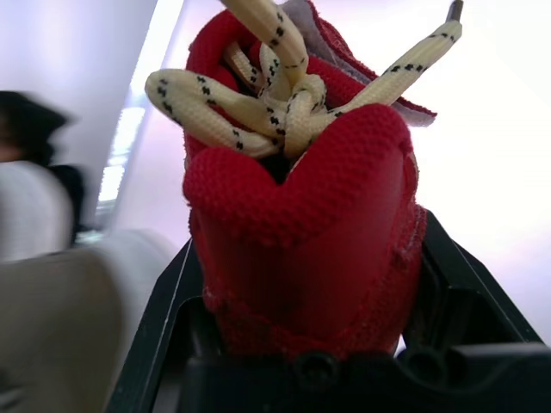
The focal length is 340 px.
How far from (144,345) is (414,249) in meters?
0.055

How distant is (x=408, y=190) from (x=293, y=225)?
0.024m

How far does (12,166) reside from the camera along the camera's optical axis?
851 millimetres

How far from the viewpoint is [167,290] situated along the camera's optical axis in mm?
70

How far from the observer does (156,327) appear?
0.064m

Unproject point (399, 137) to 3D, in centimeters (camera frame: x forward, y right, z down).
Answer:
(5.6, 2.1, -1.2)

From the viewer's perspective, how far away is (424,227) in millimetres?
69

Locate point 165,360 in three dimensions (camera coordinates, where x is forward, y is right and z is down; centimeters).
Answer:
(6.0, -2.0, 2.8)

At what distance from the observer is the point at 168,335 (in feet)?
0.206

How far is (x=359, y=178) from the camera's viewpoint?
5.5cm

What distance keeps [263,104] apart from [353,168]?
2.4 cm

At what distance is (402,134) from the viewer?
57 millimetres

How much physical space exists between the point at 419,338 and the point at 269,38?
6.7 cm

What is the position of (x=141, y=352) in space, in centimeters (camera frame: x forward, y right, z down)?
(6.1, -2.5, 2.7)

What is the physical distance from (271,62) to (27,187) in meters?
1.012

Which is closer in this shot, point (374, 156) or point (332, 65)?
point (374, 156)

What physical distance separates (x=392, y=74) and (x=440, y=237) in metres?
0.037

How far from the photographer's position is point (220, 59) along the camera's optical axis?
7.6 cm

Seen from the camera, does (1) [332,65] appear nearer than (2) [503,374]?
No

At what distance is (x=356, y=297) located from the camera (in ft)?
0.193
